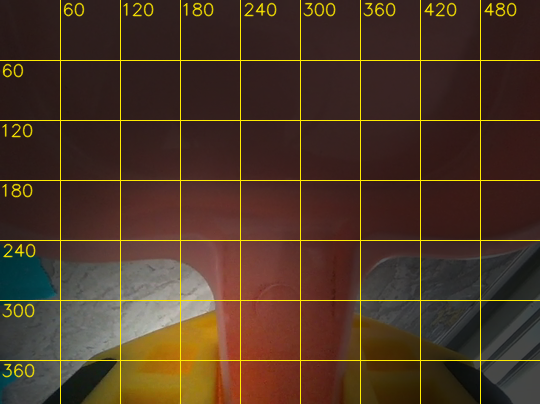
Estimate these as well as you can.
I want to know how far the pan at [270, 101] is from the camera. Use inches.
3.4
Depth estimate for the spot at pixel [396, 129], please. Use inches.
3.5
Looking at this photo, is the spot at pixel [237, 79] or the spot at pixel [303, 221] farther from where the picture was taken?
spot at pixel [237, 79]
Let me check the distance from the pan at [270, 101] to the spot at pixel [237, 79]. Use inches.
0.4
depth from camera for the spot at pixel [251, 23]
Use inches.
3.1
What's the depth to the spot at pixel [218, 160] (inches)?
3.5
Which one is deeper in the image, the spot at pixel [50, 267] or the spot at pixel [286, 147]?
spot at pixel [50, 267]
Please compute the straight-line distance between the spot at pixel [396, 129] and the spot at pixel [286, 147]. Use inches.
1.2
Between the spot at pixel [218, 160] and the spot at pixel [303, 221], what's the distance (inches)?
1.4
